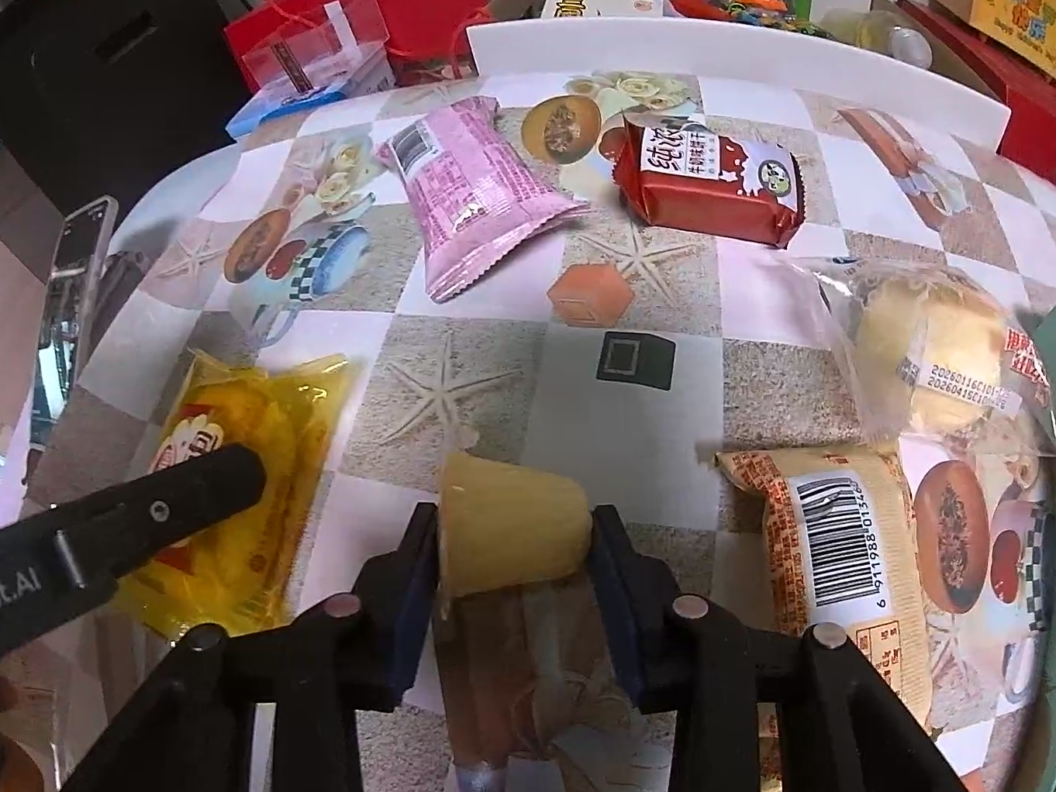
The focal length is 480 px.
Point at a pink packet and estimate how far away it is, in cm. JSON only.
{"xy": [471, 194], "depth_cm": 15.8}
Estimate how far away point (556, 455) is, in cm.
14.2
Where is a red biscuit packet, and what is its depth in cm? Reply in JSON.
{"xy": [712, 179], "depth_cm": 15.3}
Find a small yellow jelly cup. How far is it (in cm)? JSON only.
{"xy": [514, 528], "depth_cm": 9.8}
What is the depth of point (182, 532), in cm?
9.5
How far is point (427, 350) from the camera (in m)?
0.169
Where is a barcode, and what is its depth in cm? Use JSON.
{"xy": [836, 543], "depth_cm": 8.5}
